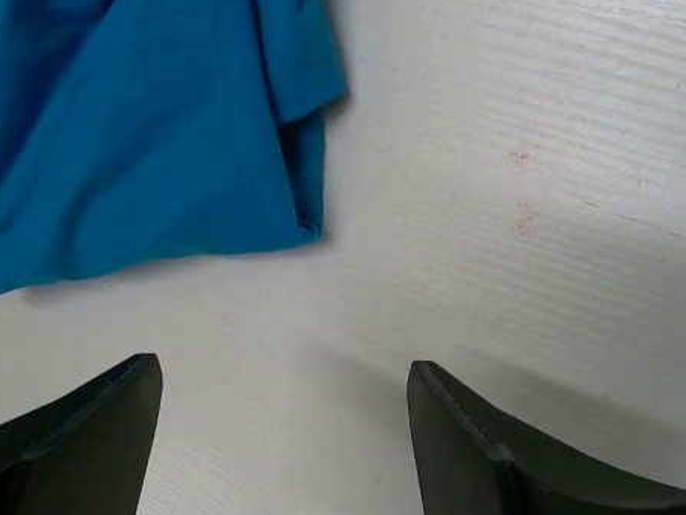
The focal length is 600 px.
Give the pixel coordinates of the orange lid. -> Not found
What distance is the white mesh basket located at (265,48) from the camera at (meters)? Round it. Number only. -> No white mesh basket visible
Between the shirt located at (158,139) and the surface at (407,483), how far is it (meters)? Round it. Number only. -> 0.17
